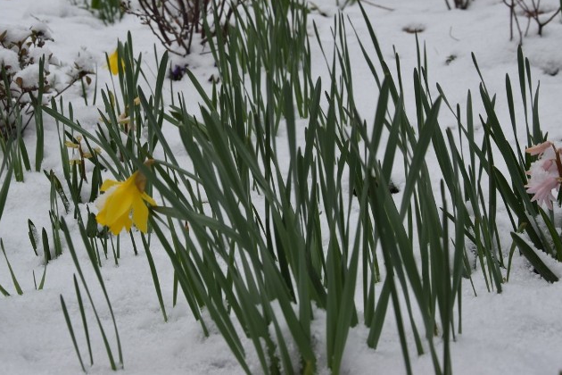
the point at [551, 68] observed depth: 1660 millimetres
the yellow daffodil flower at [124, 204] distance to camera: 906 millimetres
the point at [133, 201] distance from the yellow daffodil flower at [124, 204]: 10 millimetres
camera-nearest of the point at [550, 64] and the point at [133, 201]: The point at [133, 201]
